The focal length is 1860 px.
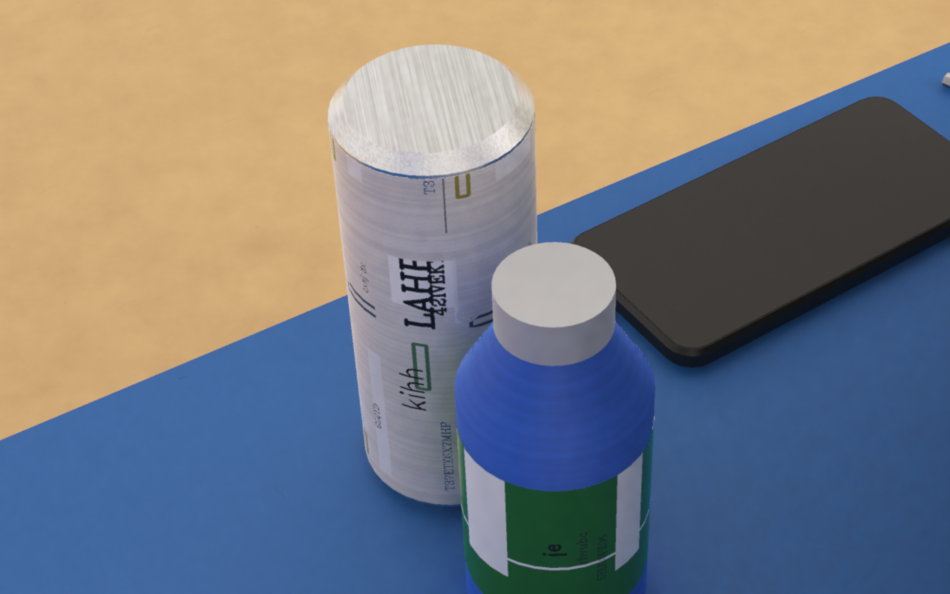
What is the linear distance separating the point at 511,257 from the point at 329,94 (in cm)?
128.9

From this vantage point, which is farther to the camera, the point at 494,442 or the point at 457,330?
the point at 457,330

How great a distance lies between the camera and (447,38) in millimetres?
1783

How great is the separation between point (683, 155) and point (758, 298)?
0.085m

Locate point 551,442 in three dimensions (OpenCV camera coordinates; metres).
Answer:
(0.019, 0.036, 0.454)

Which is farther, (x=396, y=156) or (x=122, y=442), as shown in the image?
(x=122, y=442)

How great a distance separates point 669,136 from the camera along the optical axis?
5.454ft

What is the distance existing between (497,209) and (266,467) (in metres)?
0.136

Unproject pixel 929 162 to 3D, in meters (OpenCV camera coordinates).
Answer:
(0.157, -0.046, 0.643)

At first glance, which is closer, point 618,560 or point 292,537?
point 618,560

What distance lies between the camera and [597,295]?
0.445 m

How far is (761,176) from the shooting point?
64.1 centimetres

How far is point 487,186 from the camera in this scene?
46.5 centimetres

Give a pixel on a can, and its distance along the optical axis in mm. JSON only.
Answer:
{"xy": [427, 240], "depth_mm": 472}

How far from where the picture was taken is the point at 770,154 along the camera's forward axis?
2.129ft

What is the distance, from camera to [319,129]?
1688 millimetres

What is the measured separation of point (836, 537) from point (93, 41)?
1.386 metres

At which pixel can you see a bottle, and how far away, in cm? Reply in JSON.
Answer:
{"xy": [555, 433], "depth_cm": 45.3}

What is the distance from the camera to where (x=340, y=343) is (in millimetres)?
601
